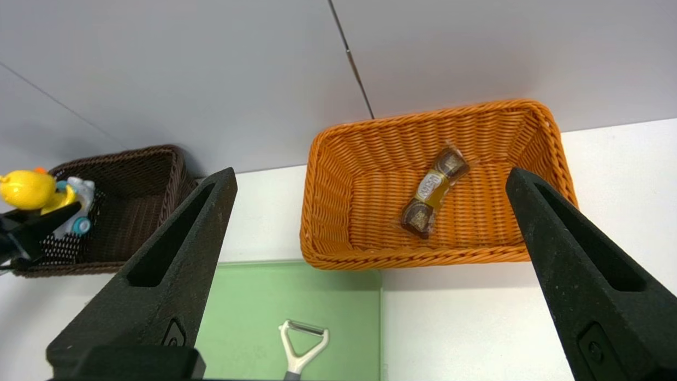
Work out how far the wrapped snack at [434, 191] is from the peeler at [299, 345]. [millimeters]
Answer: 259 millimetres
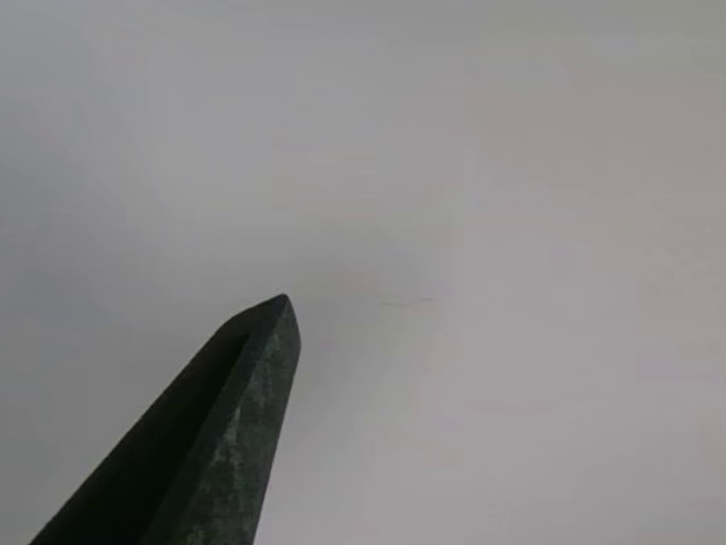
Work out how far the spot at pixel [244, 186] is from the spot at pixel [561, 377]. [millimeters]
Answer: 132 millimetres
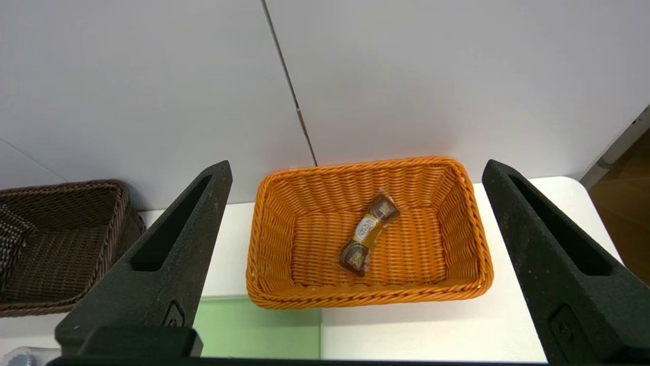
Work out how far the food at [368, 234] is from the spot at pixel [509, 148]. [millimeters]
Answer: 233 millimetres
